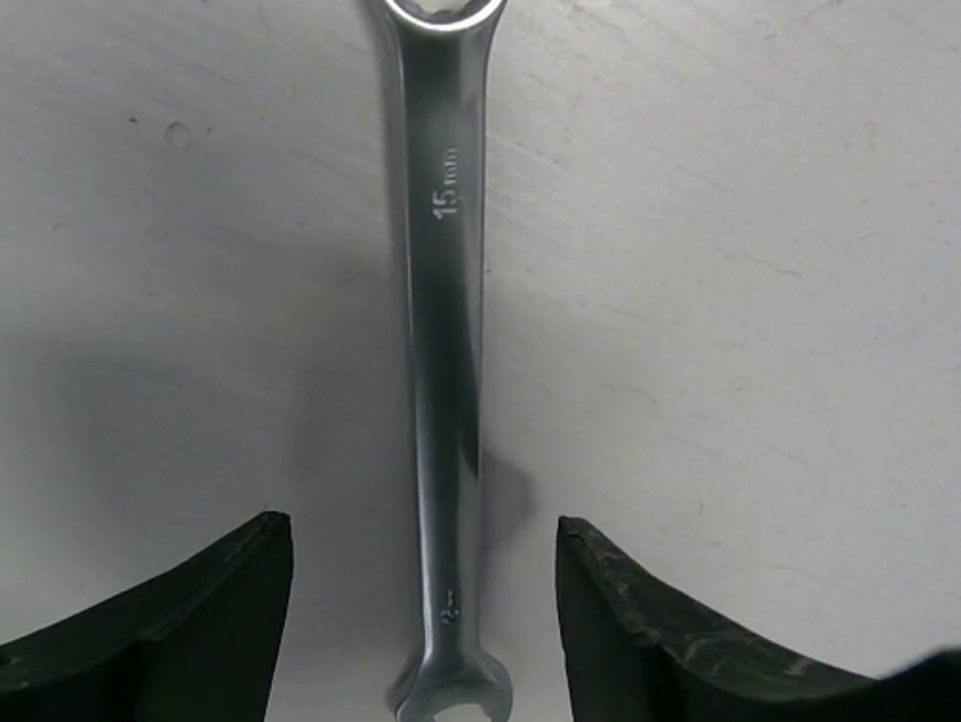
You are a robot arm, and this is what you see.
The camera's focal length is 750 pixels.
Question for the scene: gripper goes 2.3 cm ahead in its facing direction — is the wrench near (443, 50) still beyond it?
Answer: Yes.
